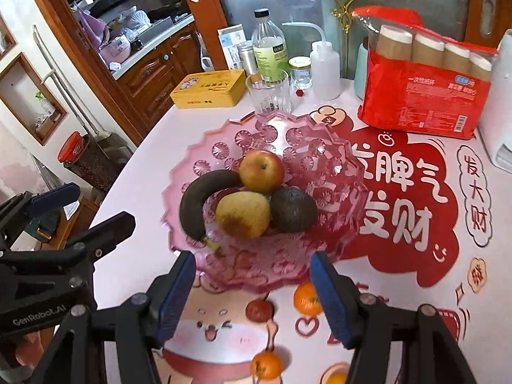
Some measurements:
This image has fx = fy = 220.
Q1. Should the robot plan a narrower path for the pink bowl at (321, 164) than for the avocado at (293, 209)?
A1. no

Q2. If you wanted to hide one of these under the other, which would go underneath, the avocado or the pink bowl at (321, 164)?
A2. the avocado

